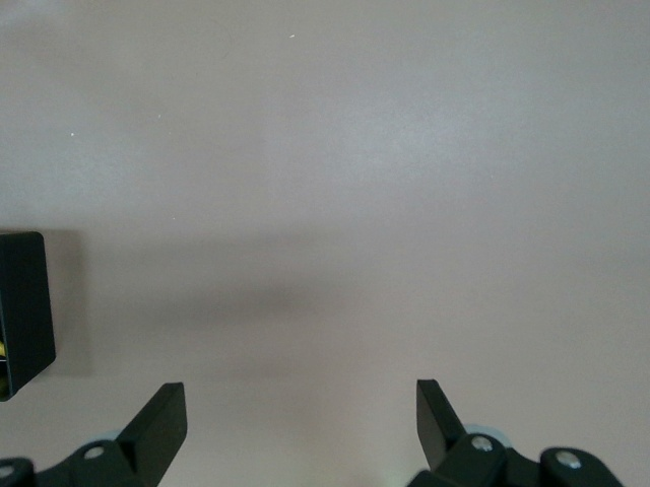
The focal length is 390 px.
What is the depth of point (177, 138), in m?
0.59
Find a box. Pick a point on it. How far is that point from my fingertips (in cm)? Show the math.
Where the fingertips would meet: at (301, 388), depth ≈ 16.4 cm
Box: at (22, 305), depth ≈ 56.9 cm
Forward = object depth - fingertip depth = 56.9 - 16.4 = 40.5 cm
Right of the fingertips ≈ -43.5 cm
Down from the fingertips ≈ 2.9 cm
Straight-line distance = sqrt(forward^2 + right^2 + down^2) = sqrt(40.5^2 + (-43.5)^2 + 2.9^2) = 59.5 cm
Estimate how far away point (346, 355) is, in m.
0.64
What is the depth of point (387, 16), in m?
0.55
